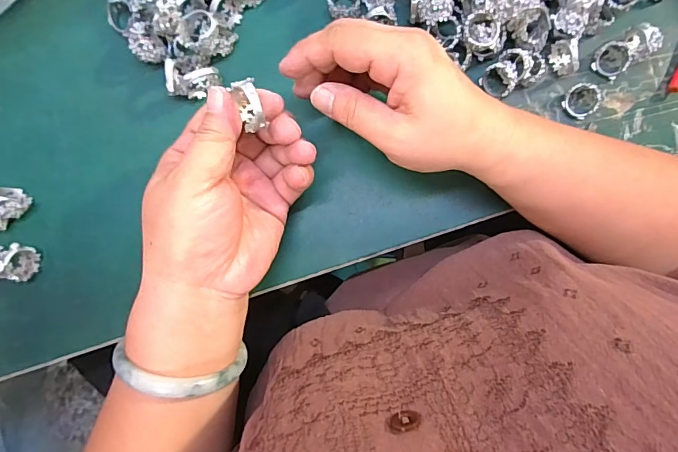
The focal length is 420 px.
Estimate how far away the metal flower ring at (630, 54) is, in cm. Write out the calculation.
Edge pixels: (593, 72), (659, 29)
Actual size ~ 5.4 cm
Size in pixels = sqrt((659 - 593)**2 + (72 - 29)**2) = 79 px
Distance from the camera = focal length * actual size / size in pixels = 420 * 5.4 / 79 = 28.7 cm
